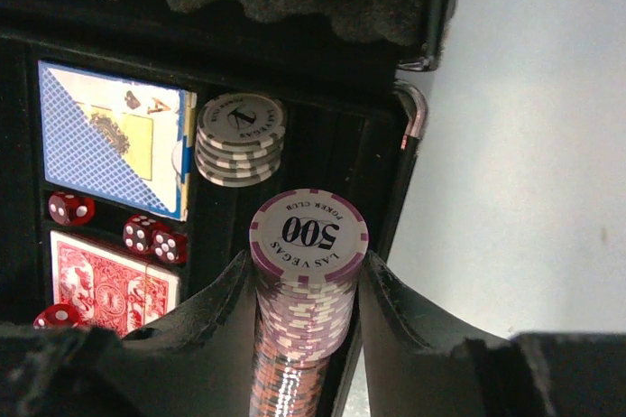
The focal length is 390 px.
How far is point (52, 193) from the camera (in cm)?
22.5
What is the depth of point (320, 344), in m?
0.153
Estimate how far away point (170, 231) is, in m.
0.205
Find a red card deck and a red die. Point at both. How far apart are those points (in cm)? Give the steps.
Red card deck: pixel (120, 291), depth ≈ 22.7 cm
Red die: pixel (72, 208), depth ≈ 22.3 cm
Offset in the image plane ≈ 5.5 cm
Depth offset = 22.7 − 22.3 = 0.4 cm
Distance = √(offset in the image plane² + depth offset²) = √(5.5² + 0.4²) = 5.5 cm
